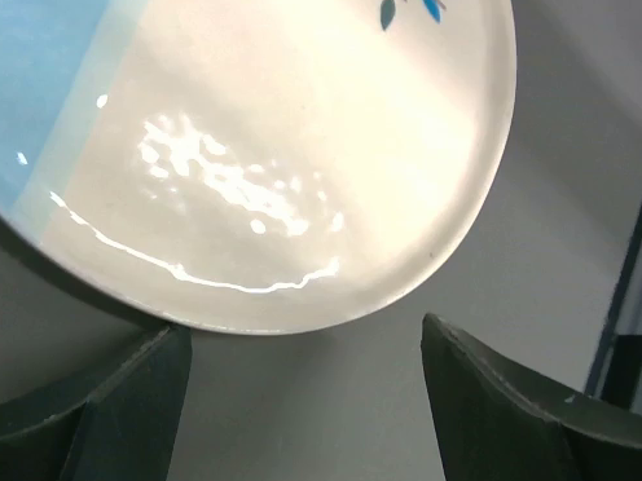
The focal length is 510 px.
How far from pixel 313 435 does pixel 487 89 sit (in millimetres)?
150

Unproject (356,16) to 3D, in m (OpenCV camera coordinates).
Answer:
(0.012, -0.080, 0.183)

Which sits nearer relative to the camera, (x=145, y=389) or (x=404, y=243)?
(x=145, y=389)

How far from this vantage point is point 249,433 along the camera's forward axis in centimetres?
15.7

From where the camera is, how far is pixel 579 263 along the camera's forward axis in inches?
9.82

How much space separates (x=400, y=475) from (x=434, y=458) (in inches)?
0.68

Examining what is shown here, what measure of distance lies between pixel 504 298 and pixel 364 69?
0.11 metres

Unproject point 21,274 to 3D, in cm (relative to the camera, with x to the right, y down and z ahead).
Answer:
(-7.8, 0.9, 12.6)

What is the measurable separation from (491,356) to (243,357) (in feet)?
0.26

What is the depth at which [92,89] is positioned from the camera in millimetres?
138

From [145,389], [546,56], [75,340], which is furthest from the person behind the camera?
[546,56]

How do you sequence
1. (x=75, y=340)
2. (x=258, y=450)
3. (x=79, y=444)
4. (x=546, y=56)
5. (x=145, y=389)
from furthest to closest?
(x=546, y=56)
(x=258, y=450)
(x=75, y=340)
(x=145, y=389)
(x=79, y=444)

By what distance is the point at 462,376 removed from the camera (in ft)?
0.35

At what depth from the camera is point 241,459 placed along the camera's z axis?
15.5 cm

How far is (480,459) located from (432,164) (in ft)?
0.42

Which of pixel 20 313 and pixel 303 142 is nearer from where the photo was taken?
pixel 20 313

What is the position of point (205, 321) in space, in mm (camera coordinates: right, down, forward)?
(-34, 23, 144)

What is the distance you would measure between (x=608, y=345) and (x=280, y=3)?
234 millimetres

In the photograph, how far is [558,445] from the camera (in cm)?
6.8

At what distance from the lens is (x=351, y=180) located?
18.1 cm

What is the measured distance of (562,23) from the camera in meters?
0.25

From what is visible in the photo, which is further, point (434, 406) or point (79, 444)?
point (434, 406)

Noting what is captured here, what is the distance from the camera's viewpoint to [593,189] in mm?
258
